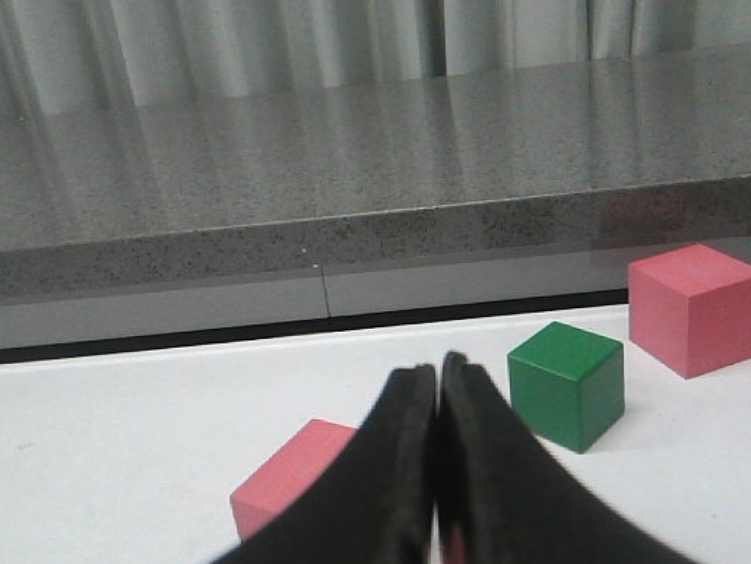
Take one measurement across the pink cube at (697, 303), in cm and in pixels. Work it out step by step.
Real span ≈ 9.1 cm
Opposite edges: (697, 244), (697, 374)
Apparent span = 374 − 244 = 130 px
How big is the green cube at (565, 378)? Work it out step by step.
Real span ≈ 7.2 cm
Opposite edges: (564, 324), (568, 447)
Apparent span = √((568 − 564)² + (447 − 324)²) = 123 px
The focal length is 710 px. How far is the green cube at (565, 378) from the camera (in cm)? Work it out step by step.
Depth = focal length × real span ÷ apparent span = 710 × 7.2 ÷ 123 = 41.6 cm
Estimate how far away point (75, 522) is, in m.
0.400
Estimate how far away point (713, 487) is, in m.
0.374
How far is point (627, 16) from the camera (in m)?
1.110
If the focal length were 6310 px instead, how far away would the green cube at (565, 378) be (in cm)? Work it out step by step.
Depth = focal length × real span ÷ apparent span = 6310 × 7.2 ÷ 123 = 369.4 cm
